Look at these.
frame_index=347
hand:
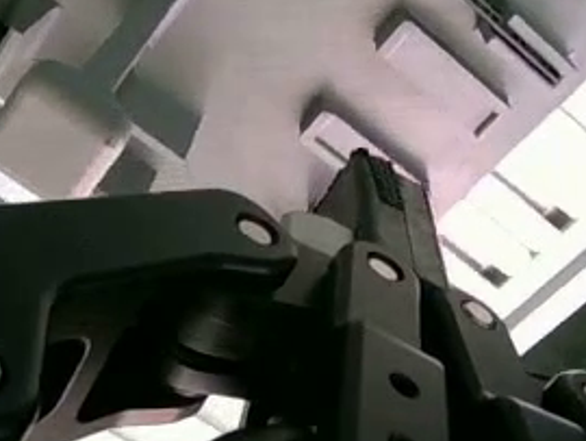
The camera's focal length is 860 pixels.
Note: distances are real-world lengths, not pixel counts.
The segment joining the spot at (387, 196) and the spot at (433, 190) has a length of 217 mm.
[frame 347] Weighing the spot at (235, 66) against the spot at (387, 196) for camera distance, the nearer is the spot at (387, 196).
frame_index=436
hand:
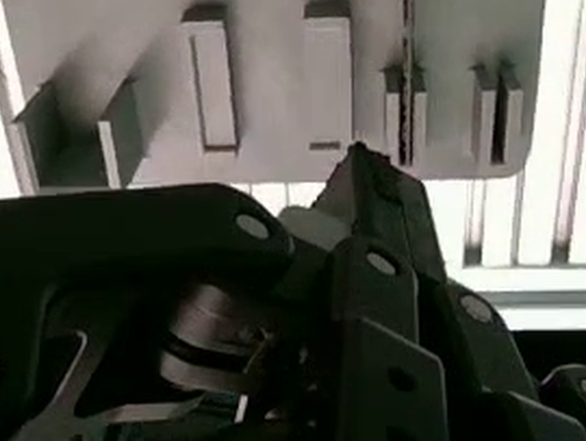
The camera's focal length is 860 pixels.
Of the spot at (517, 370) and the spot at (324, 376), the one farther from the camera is the spot at (517, 370).
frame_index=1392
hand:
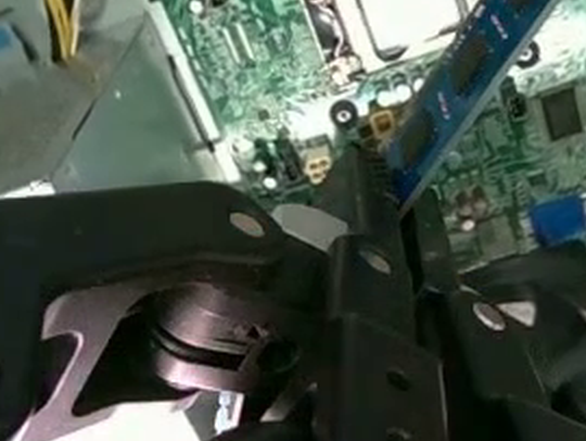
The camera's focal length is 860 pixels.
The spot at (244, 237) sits 114 mm from the camera.
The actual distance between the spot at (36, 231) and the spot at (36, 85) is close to 228 mm.
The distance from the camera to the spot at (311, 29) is 331 mm.
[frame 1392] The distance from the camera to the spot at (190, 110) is 354 mm.
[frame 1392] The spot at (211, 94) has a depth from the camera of 347 mm.
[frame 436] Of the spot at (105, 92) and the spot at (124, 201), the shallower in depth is the spot at (124, 201).
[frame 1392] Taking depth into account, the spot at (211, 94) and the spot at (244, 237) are 241 mm apart.
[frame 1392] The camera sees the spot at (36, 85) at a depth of 309 mm.
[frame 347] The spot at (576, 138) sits 361 mm from the camera.
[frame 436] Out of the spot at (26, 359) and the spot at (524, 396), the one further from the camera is the spot at (524, 396).
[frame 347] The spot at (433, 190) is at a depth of 368 mm.
